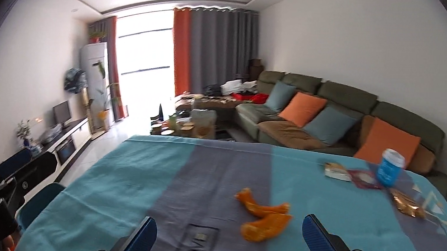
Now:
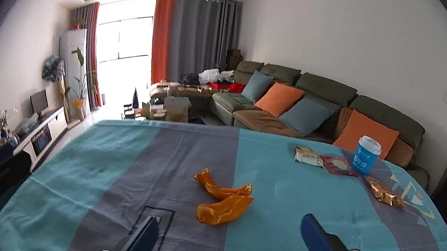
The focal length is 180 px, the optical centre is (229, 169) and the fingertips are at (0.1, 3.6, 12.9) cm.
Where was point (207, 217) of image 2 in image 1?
[251, 234]
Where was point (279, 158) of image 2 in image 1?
[310, 174]
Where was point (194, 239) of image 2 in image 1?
out of view
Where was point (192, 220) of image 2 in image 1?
[235, 237]
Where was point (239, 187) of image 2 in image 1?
[277, 205]
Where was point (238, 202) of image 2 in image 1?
[278, 219]
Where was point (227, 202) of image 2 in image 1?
[268, 220]
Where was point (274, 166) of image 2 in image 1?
[307, 183]
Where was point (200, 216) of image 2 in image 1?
[244, 234]
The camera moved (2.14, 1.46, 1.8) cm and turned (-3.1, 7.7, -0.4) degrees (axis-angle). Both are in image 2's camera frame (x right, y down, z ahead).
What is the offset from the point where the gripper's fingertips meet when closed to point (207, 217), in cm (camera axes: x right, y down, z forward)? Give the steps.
Match in image 1: (251, 234)
Lens distortion: too large to triangulate
Depth by eye ~ 18.8 cm
Right of the camera = (x - centre x) * depth / focal length = (207 - 229) * 18.8 / 180 = -2.3 cm
Down from the camera = (y - centre y) * depth / focal length = (217 - 169) * 18.8 / 180 = 5.0 cm
From the fingertips = (right, down, depth) - fingertips = (-2.3, 5.0, 18.8) - (0.1, 3.6, 12.9) = (-2.4, 1.4, 5.9) cm
Between the fingers? no
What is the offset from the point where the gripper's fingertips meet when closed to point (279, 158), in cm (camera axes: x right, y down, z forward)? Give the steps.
Match in image 1: (310, 174)
Lens distortion: small
Without the rotation = (310, 174) rotated by (3.1, -7.7, 0.4) degrees = (282, 165)
Shift in y = 165 - 158 = 7 px, too small to triangulate
Depth by eye ~ 33.1 cm
Right of the camera ~ 9.5 cm
Down from the camera ~ -2.1 cm
From the fingertips = (right, down, depth) - fingertips = (9.5, -2.1, 33.1) - (0.1, 3.6, 12.9) = (9.4, -5.7, 20.2) cm
Between the fingers? no
